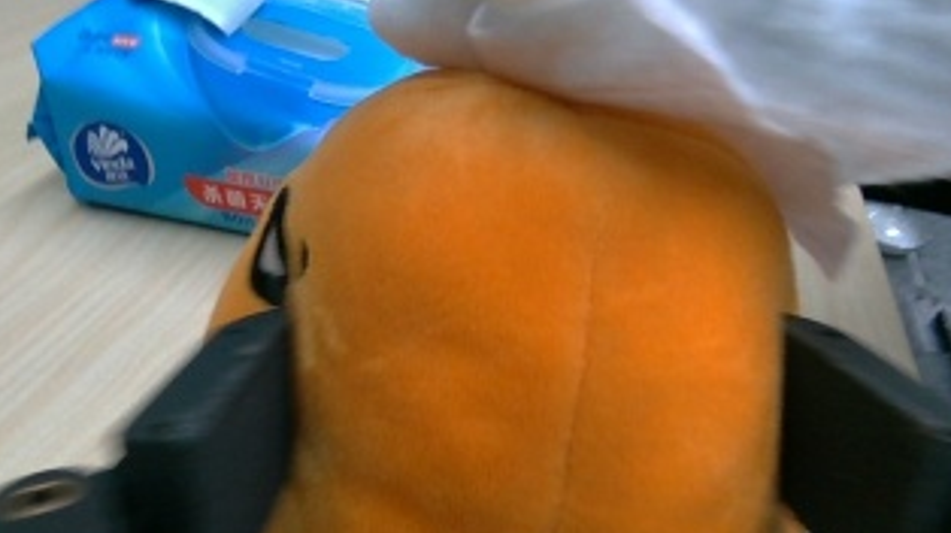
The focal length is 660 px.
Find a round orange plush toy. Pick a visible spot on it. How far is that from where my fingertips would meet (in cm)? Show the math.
Where the fingertips would meet: pixel (519, 349), depth ~ 11.4 cm
Round orange plush toy: pixel (531, 519), depth ~ 7.4 cm
Ahead = object depth - fingertip depth = 7.4 - 11.4 = -4.0 cm
Right of the fingertips ~ -0.2 cm
Down from the fingertips ~ 1.7 cm
Straight-line distance = sqrt(ahead**2 + right**2 + down**2) = sqrt((-4.0)**2 + (-0.2)**2 + 1.7**2) = 4.4 cm
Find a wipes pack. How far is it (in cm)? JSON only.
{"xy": [207, 68], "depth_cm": 24.7}
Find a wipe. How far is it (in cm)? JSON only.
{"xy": [825, 65], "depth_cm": 7.7}
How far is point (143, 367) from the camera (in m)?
0.219
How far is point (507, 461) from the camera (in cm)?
7.4
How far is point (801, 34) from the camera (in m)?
0.077
